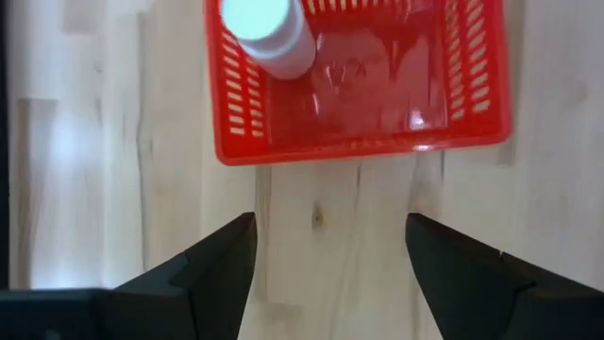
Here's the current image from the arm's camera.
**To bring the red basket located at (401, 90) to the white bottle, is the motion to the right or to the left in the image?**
left

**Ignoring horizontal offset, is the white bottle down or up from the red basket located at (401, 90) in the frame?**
up

